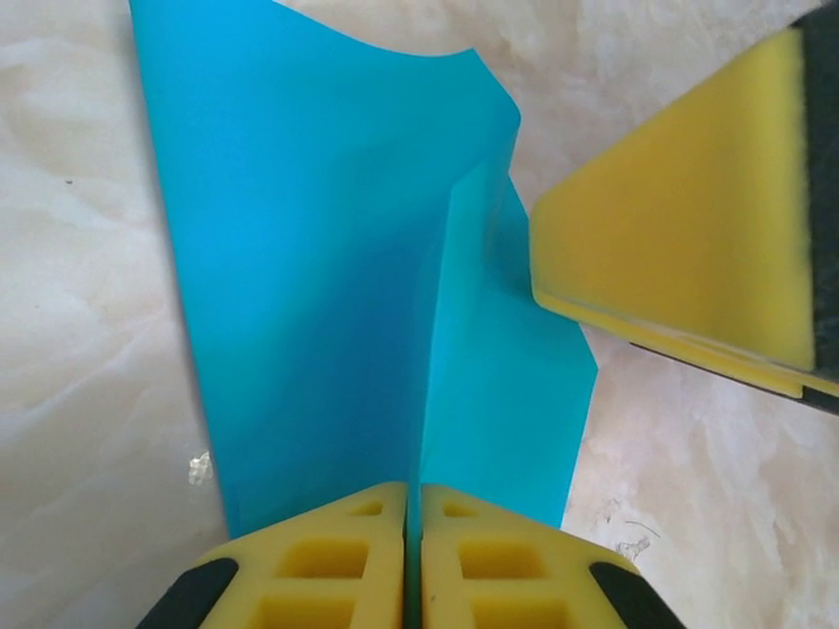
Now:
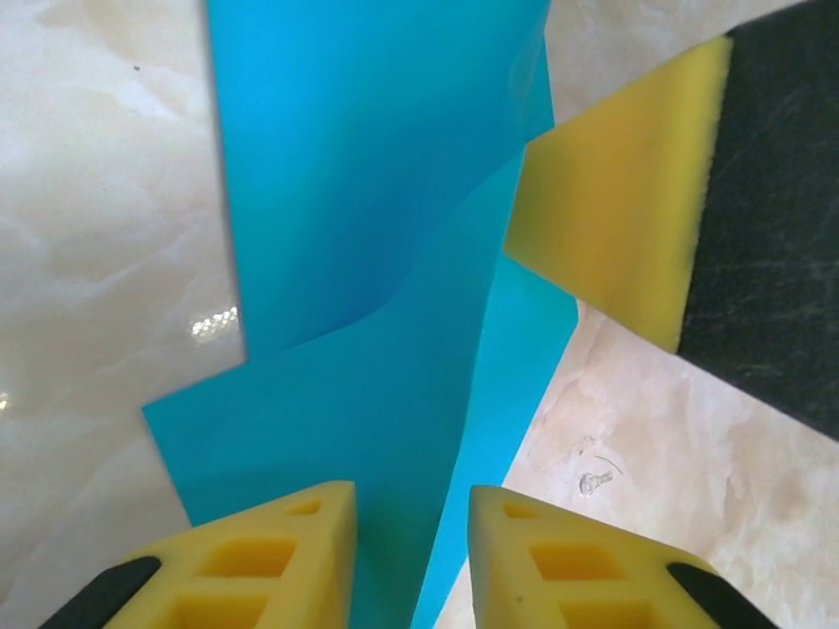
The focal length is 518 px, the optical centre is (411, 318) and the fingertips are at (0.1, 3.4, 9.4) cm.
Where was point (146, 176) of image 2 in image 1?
[84, 287]
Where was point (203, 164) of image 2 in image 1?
[149, 269]
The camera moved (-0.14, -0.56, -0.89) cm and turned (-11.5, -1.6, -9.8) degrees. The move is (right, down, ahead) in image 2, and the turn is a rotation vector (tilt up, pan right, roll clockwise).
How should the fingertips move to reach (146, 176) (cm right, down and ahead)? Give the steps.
In image 1: (84, 287)
Lens distortion: small
Without the rotation = (84, 287) rotated by (11.5, 1.6, 9.8) degrees = (109, 125)
Disparity in y = 125 − 176 = -51 px
Pixels from centre = 125 − 318 = -193 px
Depth = (focal length × move down − pixels from centre × move ahead) ÷ disparity = (518 × (-0.56) − (-193) × (-0.89)) ÷ (-51) = (-290.08 − 171.77) ÷ (-51) = -461.85 ÷ (-51) = 9.1 cm
Right of the camera = (x − centre x) × depth ÷ focal length = (146 − 411) × 9.1 ÷ 518 = -4.7 cm
Down from the camera = (y − centre y) × depth ÷ focal length = (176 − 318) × 9.1 ÷ 518 = -2.5 cm
Offset = (right, down, depth) − fingertips = (-4.7, -2.5, 9.1) − (0.1, 3.4, 9.4) = (-4.8, -5.9, -0.3) cm
If I closed now, would that point be between the fingertips? no
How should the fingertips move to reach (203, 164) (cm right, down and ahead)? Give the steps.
In image 1: (149, 269)
Lens distortion: small
Without the rotation = (149, 269) rotated by (11.5, 1.6, 9.8) degrees = (176, 117)
Disparity in y = 117 − 164 = -47 px
Pixels from centre = 117 − 318 = -201 px
Depth = (focal length × move down − pixels from centre × move ahead) ÷ disparity = (518 × (-0.56) − (-201) × (-0.89)) ÷ (-47) = (-290.08 − 178.89) ÷ (-47) = -468.97 ÷ (-47) = 10.0 cm
Right of the camera = (x − centre x) × depth ÷ focal length = (203 − 411) × 10.0 ÷ 518 = -4.0 cm
Down from the camera = (y − centre y) × depth ÷ focal length = (164 − 318) × 10.0 ÷ 518 = -3.0 cm
Offset = (right, down, depth) − fingertips = (-4.0, -3.0, 10.0) − (0.1, 3.4, 9.4) = (-4.1, -6.4, 0.6) cm
If I closed now, would that point be between the fingertips? no
